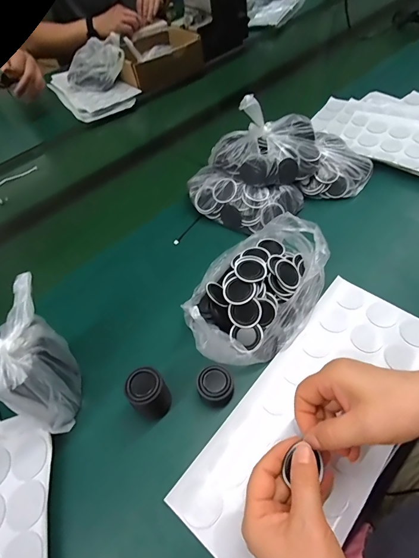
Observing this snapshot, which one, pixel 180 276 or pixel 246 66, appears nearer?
pixel 180 276

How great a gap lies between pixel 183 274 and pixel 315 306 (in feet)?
0.616

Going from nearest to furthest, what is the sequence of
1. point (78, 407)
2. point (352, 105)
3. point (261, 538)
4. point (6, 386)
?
point (261, 538) → point (6, 386) → point (78, 407) → point (352, 105)

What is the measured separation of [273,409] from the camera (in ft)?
1.159

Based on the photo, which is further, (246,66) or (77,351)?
(246,66)

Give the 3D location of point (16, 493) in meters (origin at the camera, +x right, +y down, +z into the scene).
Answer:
(-0.188, 0.208, 0.322)

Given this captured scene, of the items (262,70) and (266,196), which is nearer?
(266,196)

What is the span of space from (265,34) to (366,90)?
35.3cm

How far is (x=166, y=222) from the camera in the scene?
563 millimetres

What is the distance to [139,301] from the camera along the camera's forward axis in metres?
0.473

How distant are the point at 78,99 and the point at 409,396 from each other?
933mm

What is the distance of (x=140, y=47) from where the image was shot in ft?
2.999

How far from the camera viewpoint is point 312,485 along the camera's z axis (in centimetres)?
24.5

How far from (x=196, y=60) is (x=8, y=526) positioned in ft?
3.216

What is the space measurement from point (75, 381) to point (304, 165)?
432 millimetres

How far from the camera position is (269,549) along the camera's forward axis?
0.763ft

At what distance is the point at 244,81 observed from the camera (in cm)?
112.3

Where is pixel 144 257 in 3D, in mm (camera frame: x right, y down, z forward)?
(-106, -34, 540)

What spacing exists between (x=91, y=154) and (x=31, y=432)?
0.710 meters

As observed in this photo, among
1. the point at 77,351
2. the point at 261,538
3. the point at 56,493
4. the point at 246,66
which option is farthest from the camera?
the point at 246,66

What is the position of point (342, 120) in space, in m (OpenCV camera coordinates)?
(0.262, -0.312, 0.652)

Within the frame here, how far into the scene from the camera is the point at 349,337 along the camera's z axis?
1.287ft

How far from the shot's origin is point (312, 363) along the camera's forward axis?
0.380 m
